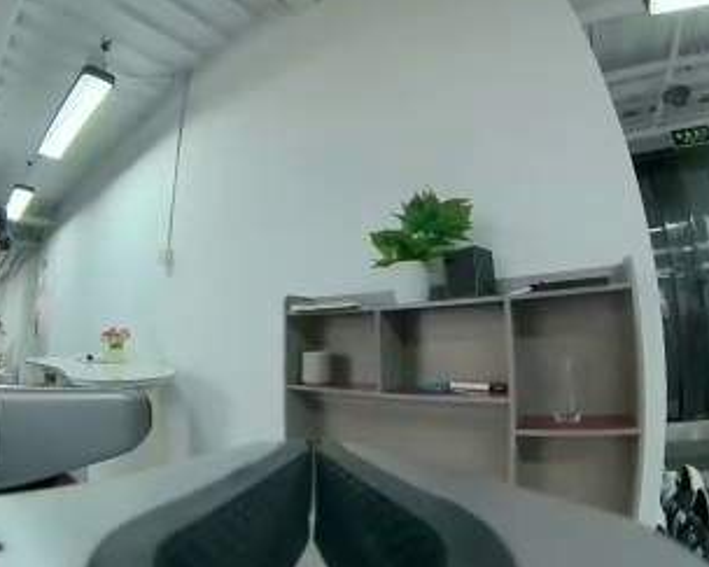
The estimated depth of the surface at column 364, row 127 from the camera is 110.3 cm.
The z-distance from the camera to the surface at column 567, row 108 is 77.1 cm.
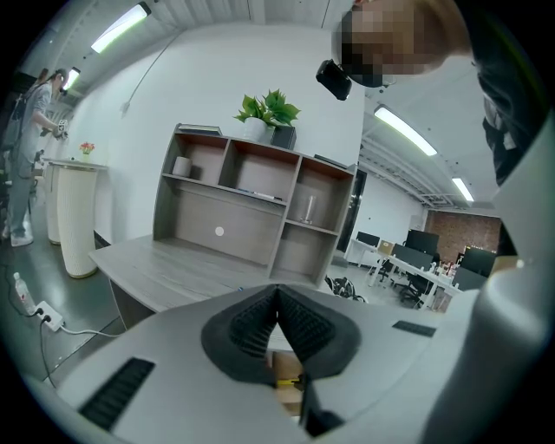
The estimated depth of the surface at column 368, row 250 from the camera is 253.1 cm.
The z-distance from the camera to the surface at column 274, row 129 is 50.2 cm.
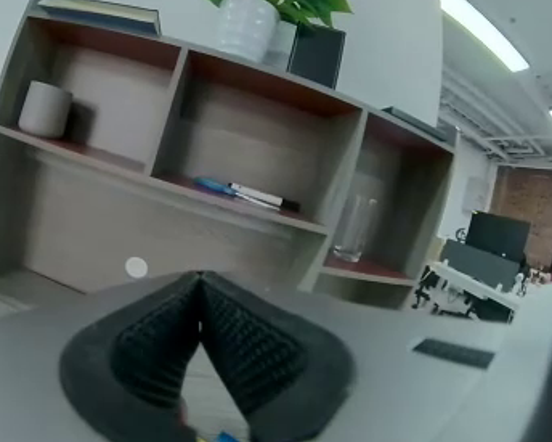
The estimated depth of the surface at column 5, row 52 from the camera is 22.9 cm.
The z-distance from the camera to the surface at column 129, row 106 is 37.1 cm.
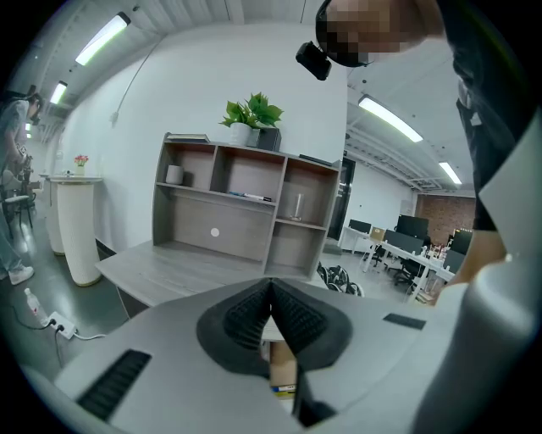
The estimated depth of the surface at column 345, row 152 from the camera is 263.6 cm.
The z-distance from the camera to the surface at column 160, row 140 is 59.1 cm.
